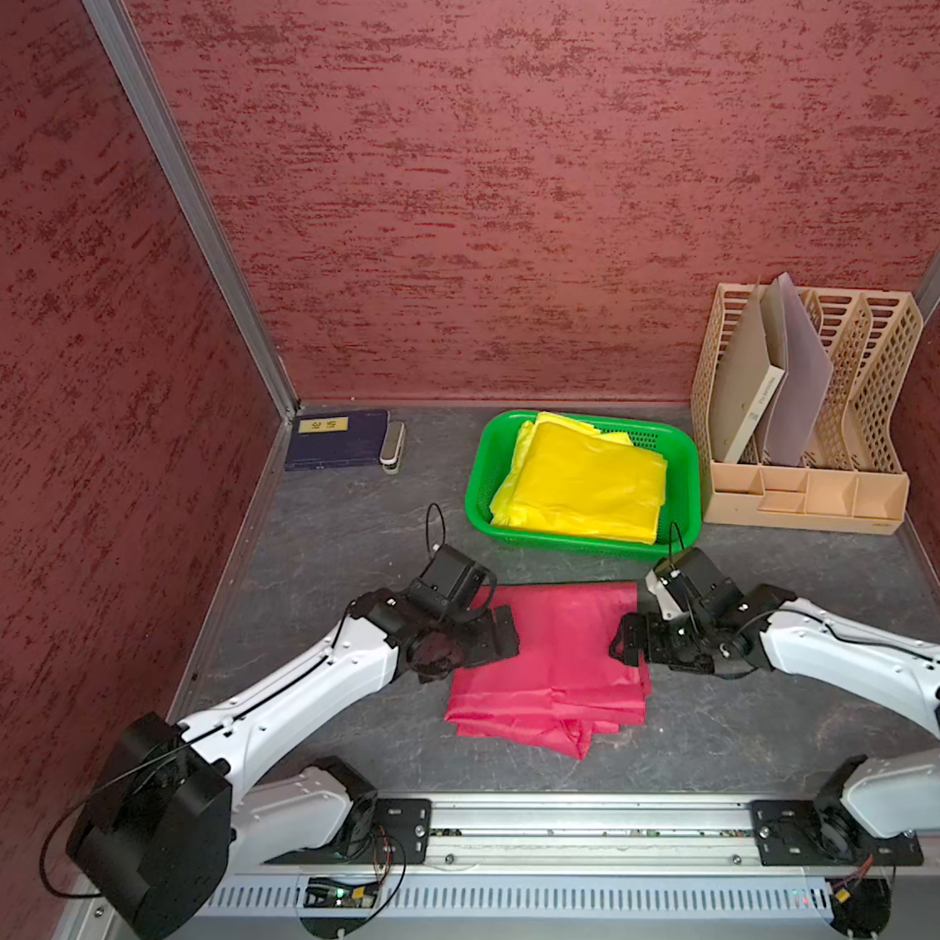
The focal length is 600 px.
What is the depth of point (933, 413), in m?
1.057
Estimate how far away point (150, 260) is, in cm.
84.7
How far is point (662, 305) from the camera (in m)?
1.082
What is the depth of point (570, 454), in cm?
105.0
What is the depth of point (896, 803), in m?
0.580
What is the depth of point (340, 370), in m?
1.206
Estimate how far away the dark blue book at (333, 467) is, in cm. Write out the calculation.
Real span: about 18.1 cm
Endpoints: (284, 470), (382, 464)
Span in the image = sqrt((382 - 284)^2 + (470 - 464)^2) = 98 px
Distance = focal length * real span / span in the image = 600 * 18.1 / 98 = 110.8 cm
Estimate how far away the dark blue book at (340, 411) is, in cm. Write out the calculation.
Real span: about 17.9 cm
Endpoints: (294, 413), (387, 409)
Span in the image = sqrt((387 - 294)^2 + (413 - 409)^2) = 93 px
Distance = focal length * real span / span in the image = 600 * 17.9 / 93 = 115.5 cm
